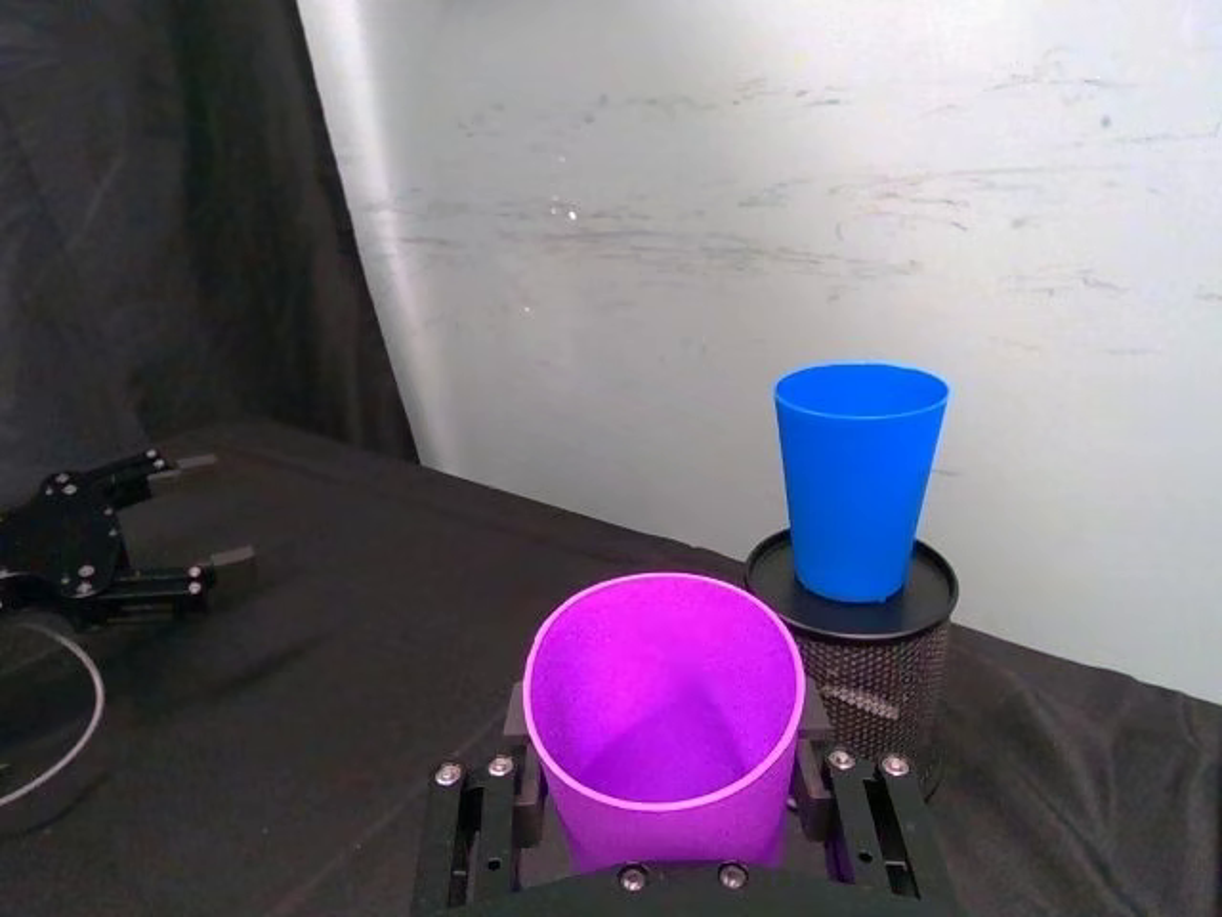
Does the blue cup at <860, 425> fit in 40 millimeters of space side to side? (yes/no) no
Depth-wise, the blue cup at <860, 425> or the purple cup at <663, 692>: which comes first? purple cup
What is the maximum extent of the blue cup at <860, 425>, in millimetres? 102
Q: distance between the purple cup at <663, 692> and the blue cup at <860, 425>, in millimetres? 134
